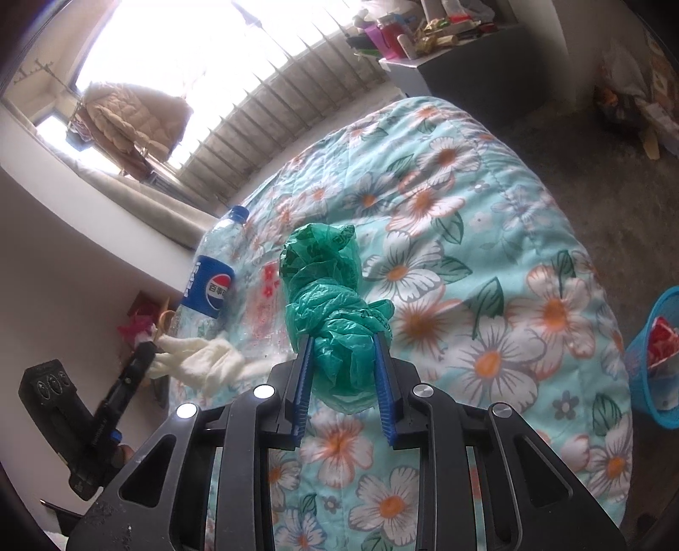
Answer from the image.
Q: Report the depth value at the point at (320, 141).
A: Approximately 38.2 centimeters
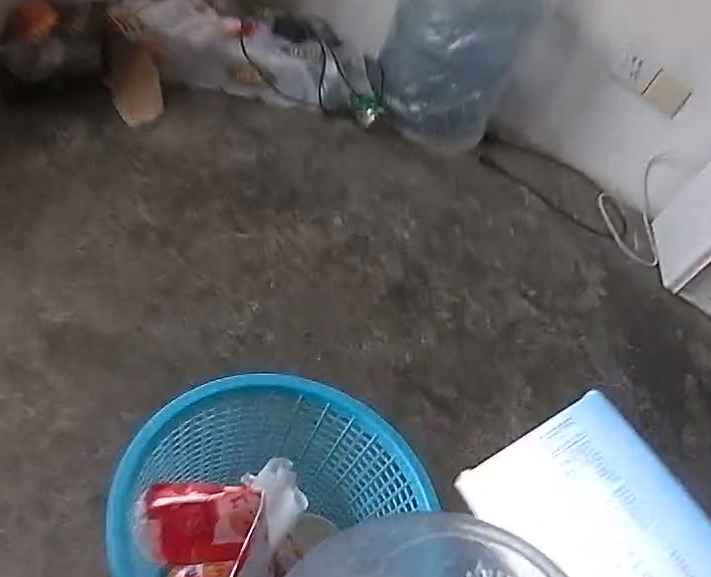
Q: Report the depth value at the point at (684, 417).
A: Approximately 98.8 centimeters
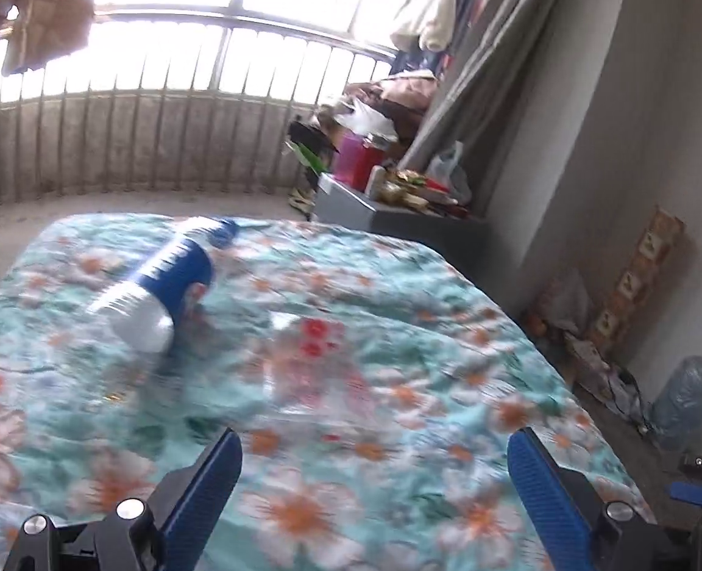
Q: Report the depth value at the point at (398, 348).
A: Approximately 34.0 centimeters
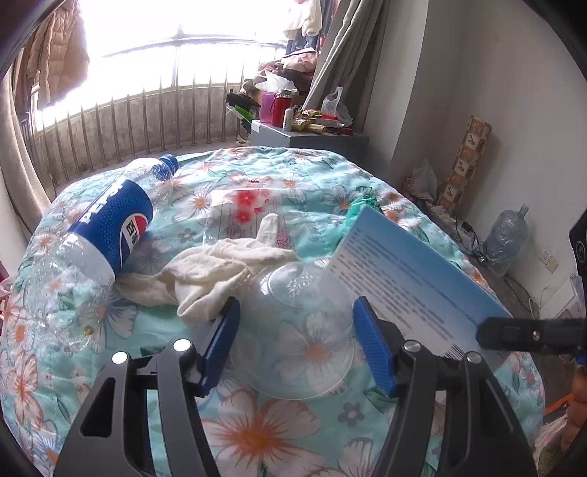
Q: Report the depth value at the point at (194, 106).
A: Approximately 159.7 centimeters
